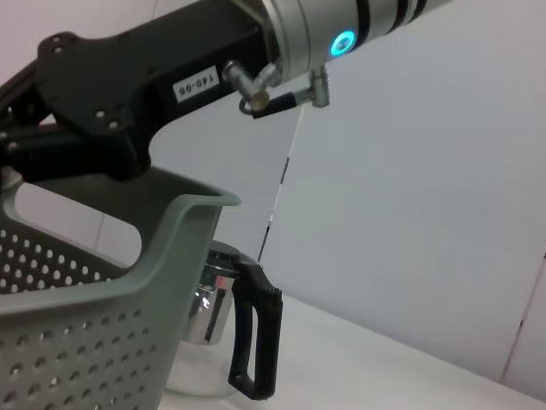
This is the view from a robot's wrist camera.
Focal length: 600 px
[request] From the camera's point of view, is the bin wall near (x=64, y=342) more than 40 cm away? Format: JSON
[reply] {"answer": false}
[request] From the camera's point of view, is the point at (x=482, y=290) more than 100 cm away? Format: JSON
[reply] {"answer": false}
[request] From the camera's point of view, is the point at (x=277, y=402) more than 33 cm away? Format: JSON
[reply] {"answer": true}
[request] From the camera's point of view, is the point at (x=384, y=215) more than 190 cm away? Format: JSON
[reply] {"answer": false}
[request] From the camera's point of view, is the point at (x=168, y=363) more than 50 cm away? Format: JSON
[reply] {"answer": false}
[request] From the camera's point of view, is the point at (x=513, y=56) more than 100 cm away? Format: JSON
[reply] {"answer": false}
